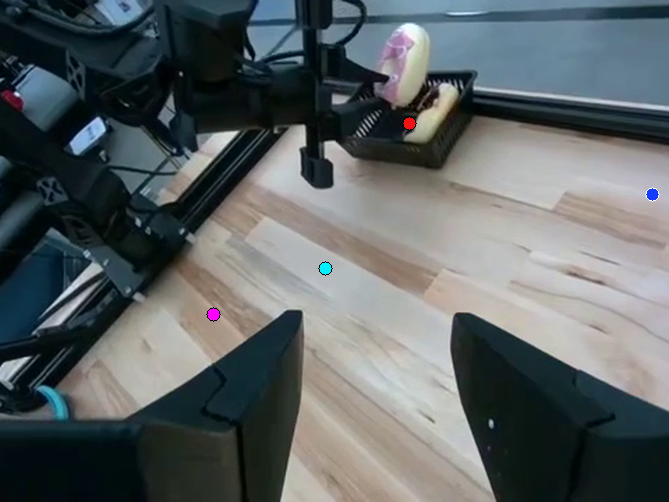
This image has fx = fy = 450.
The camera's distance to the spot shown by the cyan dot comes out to 19.7 in.
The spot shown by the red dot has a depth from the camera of 19.7 in.
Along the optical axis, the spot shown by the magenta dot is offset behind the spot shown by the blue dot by 6.8 in.
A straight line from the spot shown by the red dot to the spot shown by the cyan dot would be 7.3 in long.
